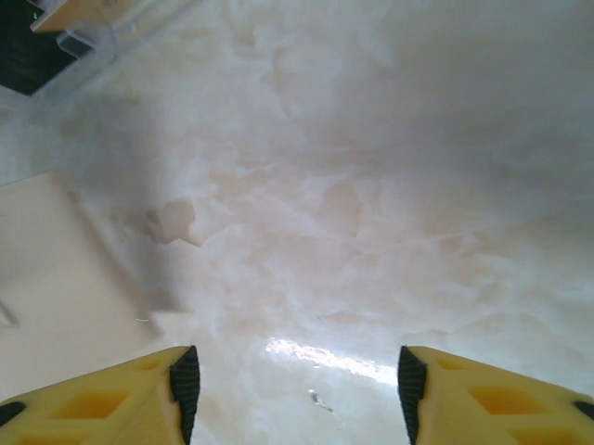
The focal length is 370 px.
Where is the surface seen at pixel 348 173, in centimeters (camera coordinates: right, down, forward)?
(2.3, -2.4, 16.4)

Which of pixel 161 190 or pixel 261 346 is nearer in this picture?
pixel 261 346

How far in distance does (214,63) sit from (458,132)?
0.415 feet

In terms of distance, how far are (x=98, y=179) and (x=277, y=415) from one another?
0.615ft

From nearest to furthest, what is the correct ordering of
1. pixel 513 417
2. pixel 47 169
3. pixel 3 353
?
pixel 513 417 < pixel 3 353 < pixel 47 169

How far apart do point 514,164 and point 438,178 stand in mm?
27

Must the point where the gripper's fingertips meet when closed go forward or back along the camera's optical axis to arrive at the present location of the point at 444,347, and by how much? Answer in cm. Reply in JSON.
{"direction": "forward", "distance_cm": 5.9}

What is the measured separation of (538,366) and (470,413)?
10.2cm

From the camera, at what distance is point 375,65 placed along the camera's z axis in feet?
0.502

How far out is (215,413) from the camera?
21.6cm

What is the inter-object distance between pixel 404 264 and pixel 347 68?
3.50 inches

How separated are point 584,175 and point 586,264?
31 mm

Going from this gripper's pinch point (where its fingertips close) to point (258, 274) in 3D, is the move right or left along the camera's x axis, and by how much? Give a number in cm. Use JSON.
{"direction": "left", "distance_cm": 2.1}

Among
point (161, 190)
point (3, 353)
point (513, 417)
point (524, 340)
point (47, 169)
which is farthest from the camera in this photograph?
point (47, 169)

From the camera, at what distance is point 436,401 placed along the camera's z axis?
7.1 cm

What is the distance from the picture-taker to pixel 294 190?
177 mm

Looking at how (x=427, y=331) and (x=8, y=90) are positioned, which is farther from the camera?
(x=8, y=90)

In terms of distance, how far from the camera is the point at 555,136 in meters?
0.127

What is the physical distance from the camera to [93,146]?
24.2cm

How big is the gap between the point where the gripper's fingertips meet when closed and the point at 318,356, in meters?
0.092

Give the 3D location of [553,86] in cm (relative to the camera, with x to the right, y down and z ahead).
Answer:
(9.0, -4.9, 12.6)

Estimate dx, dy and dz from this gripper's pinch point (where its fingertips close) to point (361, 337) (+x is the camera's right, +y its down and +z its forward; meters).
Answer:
(0.029, 0.016, 0.075)

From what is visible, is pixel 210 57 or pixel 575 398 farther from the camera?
pixel 210 57

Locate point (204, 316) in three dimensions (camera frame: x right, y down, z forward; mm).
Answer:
(-54, 52, 212)

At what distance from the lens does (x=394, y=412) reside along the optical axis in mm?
165

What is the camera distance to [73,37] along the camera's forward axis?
0.707 feet

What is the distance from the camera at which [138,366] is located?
78mm
